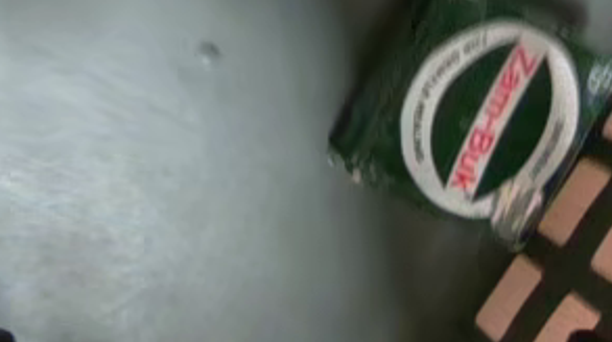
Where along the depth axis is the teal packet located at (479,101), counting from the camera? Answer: 7.4 in
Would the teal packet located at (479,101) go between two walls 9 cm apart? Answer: yep
